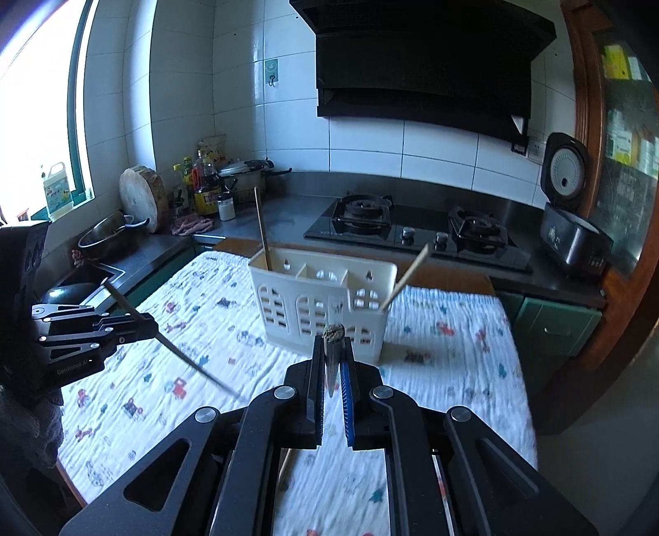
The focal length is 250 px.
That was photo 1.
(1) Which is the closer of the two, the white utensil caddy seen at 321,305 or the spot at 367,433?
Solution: The spot at 367,433.
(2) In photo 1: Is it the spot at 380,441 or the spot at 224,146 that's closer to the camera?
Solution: The spot at 380,441.
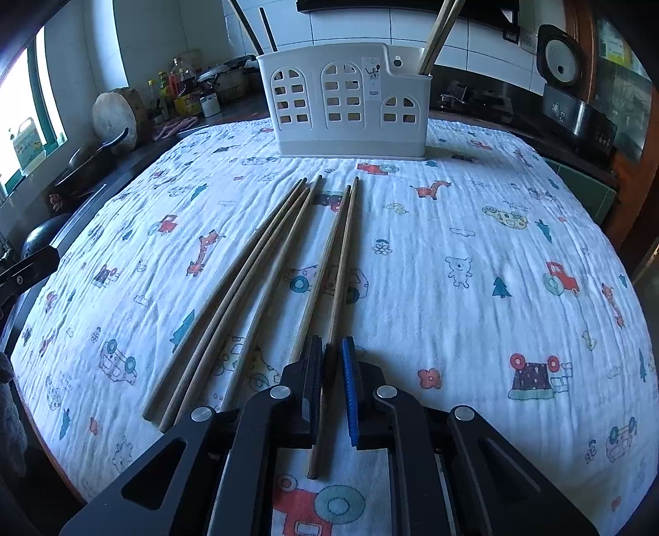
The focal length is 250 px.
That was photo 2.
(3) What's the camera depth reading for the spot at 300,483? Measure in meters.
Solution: 0.088 metres.
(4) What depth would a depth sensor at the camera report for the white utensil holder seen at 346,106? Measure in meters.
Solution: 0.231 metres.
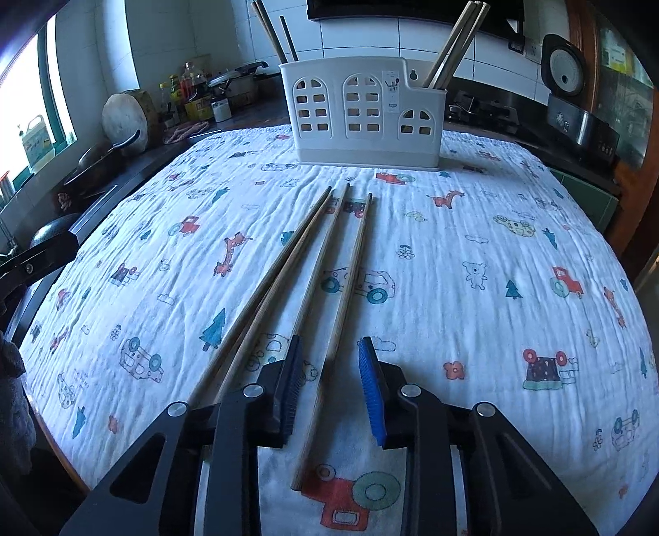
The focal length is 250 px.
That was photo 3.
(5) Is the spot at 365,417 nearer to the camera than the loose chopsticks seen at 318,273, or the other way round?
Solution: The spot at 365,417.
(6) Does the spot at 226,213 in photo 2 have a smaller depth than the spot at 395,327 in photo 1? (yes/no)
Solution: Yes.
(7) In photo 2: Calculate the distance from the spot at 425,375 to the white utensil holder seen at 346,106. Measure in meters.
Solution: 0.266 metres.
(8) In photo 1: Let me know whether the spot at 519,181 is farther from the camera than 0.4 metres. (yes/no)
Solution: Yes.
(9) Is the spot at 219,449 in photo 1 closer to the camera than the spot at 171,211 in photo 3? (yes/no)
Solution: Yes.
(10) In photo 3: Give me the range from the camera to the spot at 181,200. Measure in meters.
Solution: 0.291 metres.
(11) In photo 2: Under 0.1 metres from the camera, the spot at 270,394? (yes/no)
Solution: Yes.
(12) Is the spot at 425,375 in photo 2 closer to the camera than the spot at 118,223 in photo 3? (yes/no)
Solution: Yes.
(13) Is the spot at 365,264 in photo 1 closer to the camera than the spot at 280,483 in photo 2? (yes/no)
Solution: No.
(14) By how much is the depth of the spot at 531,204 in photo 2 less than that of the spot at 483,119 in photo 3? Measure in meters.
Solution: 0.398 metres.
